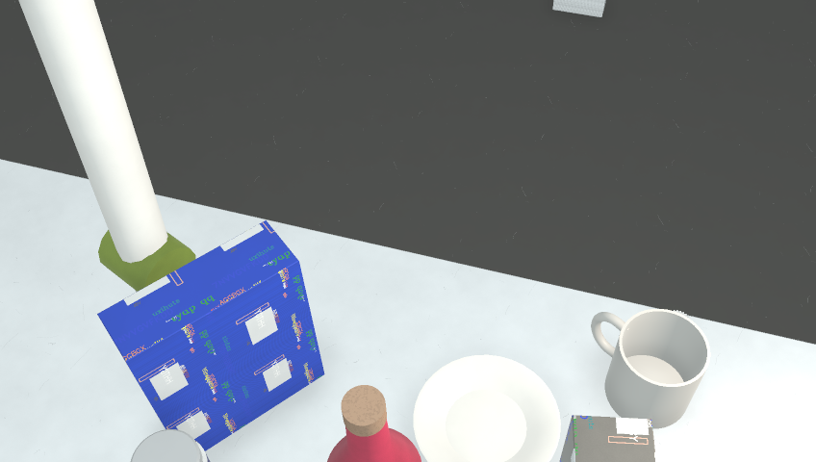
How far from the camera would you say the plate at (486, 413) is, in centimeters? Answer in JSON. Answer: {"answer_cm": 89}
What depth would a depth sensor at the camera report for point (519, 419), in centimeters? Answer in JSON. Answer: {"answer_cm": 89}
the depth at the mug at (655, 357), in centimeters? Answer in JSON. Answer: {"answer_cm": 93}
